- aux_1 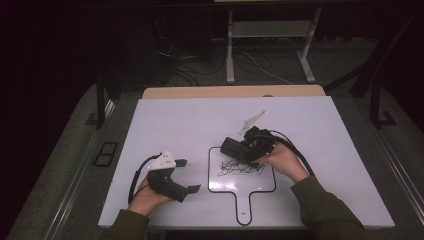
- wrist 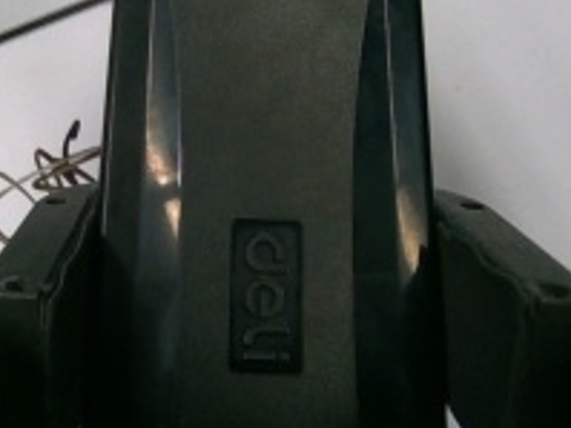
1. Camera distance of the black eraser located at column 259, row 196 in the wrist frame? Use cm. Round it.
8
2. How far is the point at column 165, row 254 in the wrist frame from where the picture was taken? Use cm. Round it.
8
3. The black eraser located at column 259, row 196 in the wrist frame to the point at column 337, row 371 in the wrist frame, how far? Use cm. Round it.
2
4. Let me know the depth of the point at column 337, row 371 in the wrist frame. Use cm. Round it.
8
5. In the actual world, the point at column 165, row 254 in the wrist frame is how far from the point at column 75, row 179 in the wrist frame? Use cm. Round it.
9
